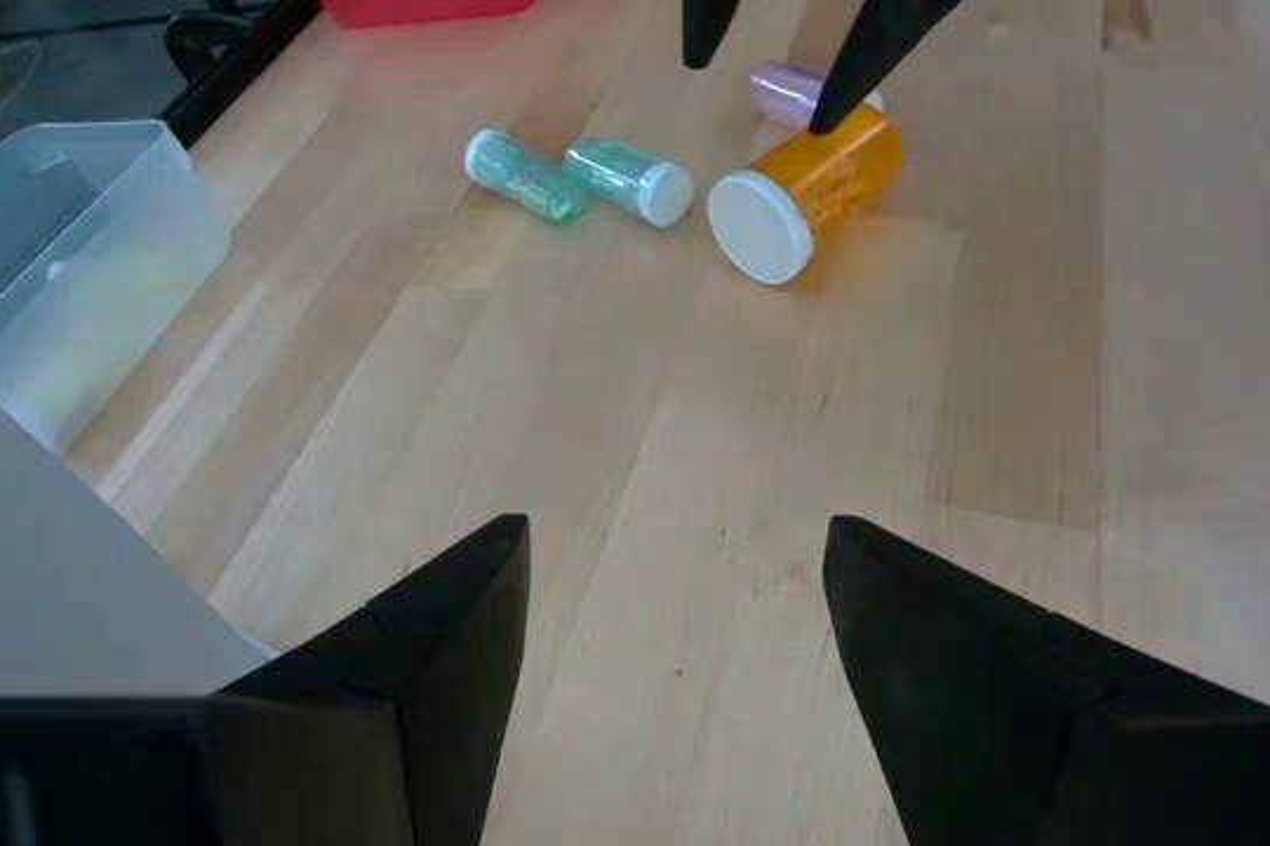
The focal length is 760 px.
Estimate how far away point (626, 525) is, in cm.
25.8
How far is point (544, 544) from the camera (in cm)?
26.1
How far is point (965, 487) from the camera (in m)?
0.237
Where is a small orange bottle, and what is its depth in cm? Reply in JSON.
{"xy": [784, 200], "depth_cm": 27.2}
